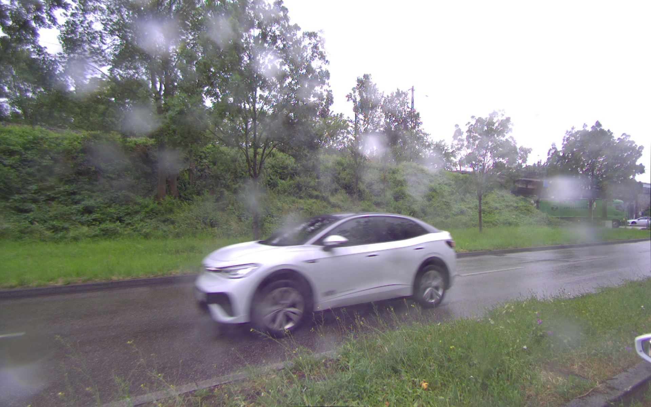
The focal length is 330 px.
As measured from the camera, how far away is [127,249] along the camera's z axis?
10.6 metres

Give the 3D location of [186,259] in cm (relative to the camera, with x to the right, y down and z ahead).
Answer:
(-404, 146, 955)

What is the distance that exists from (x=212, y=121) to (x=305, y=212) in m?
9.27

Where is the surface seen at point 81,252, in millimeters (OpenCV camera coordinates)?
(-7226, 1317, 9804)

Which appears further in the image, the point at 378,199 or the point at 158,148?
the point at 378,199

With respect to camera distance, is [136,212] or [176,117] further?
[136,212]

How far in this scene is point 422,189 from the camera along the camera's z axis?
95.1 feet

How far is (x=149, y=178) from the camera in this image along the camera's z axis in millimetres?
18791

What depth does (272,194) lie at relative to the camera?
20.6m

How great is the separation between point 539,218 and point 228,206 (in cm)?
2686

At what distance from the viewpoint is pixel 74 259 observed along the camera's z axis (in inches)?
337

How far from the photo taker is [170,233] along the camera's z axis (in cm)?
1408

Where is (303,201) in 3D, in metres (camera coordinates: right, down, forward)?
(-1.51, -0.23, 20.37)

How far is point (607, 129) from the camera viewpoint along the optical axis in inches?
1121

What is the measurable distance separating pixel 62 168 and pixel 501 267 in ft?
64.5

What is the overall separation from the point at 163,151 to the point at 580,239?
2346 cm

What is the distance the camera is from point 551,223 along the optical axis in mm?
27146

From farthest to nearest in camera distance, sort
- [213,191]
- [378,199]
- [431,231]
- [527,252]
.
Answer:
[378,199]
[213,191]
[527,252]
[431,231]

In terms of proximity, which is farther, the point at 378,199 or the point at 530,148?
the point at 378,199

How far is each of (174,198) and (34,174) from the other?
607cm

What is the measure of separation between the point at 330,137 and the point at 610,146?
35794mm

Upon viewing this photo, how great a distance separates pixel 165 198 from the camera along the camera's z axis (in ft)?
55.1

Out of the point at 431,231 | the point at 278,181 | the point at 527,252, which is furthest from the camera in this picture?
the point at 278,181
